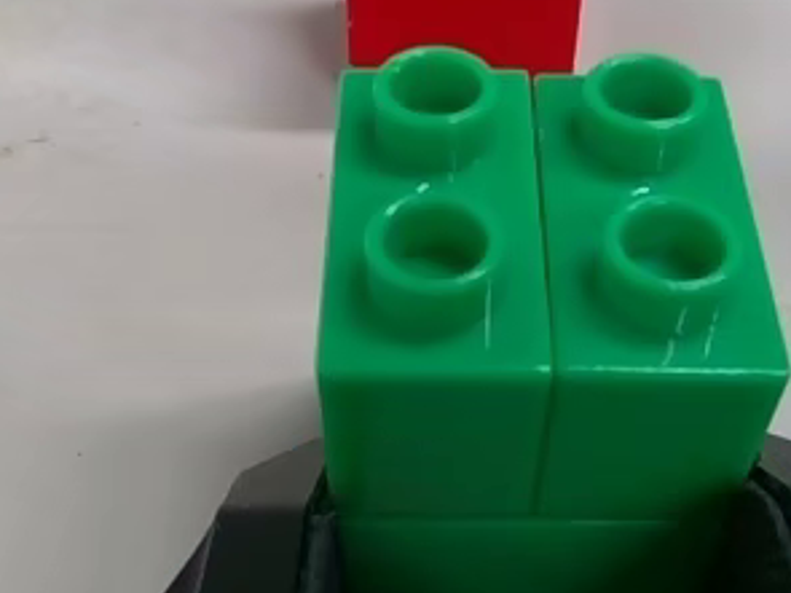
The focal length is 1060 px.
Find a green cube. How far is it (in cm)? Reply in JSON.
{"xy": [435, 334], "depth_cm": 7.6}
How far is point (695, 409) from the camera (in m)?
0.076
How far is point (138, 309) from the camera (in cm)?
12.4
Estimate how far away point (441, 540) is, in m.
0.089
